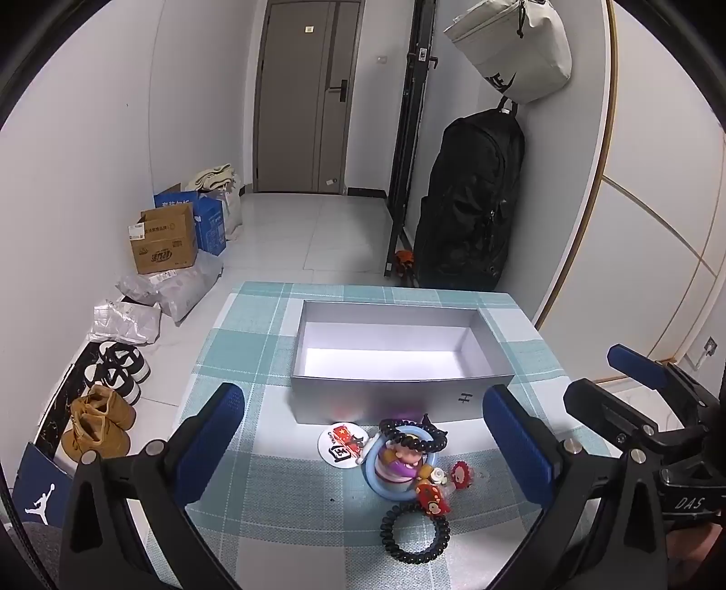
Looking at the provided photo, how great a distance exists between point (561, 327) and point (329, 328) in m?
0.509

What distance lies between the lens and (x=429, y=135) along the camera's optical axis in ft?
3.529

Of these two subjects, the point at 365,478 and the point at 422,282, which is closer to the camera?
the point at 365,478

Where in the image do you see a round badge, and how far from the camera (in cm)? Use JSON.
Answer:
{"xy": [341, 442], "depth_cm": 20.6}

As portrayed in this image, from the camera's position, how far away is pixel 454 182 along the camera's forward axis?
502 mm

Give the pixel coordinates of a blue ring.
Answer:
(372, 473)

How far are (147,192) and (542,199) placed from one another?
1421 millimetres

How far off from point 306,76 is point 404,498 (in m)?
2.626

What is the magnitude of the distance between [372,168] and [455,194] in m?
2.032

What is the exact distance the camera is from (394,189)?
2.150 meters

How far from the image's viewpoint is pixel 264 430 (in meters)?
0.210

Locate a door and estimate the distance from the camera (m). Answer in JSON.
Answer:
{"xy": [305, 95], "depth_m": 1.804}

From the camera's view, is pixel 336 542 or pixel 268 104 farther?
pixel 268 104

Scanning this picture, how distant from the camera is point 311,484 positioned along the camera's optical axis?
0.178 m

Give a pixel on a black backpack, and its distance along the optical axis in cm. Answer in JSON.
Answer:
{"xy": [467, 204], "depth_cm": 48.4}

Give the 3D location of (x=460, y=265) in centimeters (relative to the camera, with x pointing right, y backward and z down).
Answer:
(20.6, -55.8, -9.3)

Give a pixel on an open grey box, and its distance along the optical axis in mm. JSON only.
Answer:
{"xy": [386, 400], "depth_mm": 206}

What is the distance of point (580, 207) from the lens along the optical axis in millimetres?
331

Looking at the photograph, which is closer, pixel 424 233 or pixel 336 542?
pixel 336 542

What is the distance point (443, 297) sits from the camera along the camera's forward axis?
0.409 metres

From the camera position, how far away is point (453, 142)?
50.5 centimetres

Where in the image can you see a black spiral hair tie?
[416, 530]

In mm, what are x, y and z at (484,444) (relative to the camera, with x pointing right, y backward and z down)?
(111, -215, 122)
